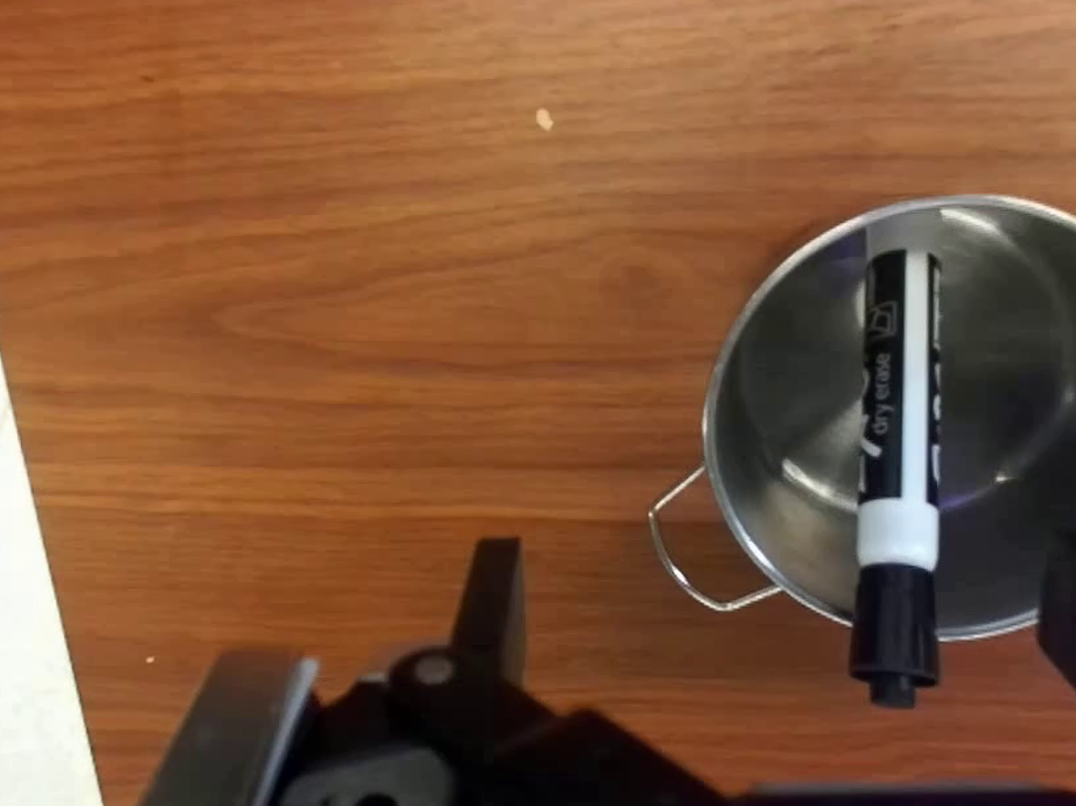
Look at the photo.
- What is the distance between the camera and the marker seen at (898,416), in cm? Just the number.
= 22.1
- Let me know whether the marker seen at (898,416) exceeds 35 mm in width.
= No.
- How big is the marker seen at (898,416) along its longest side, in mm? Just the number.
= 109
